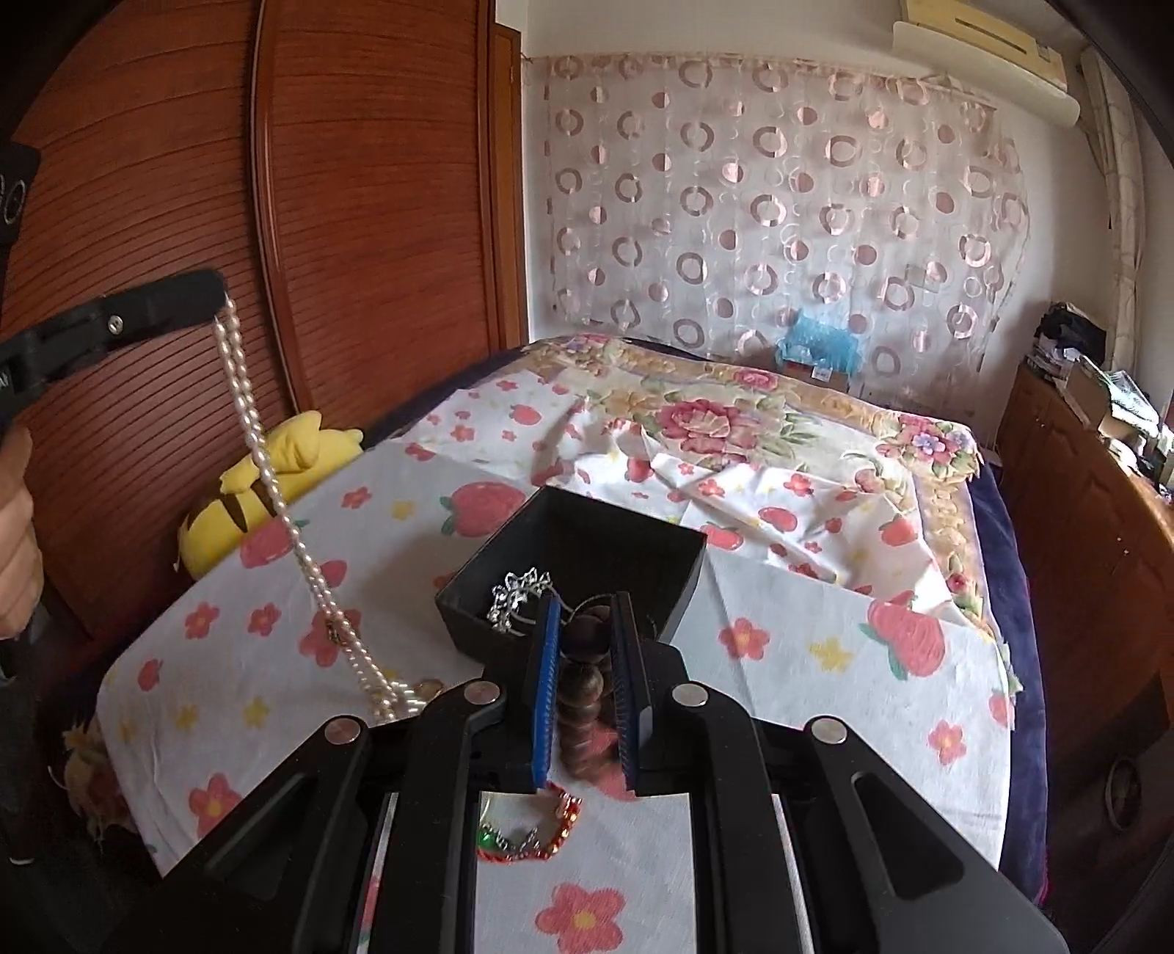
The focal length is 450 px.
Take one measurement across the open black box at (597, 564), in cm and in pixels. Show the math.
Real size: about 16.3 cm
Edges: (450, 581), (703, 553)
Size in pixels = sqrt((703 - 450)^2 + (581 - 553)^2) = 255 px
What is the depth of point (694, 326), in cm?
199.2
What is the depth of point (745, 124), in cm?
132.2
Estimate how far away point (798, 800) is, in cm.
5.6
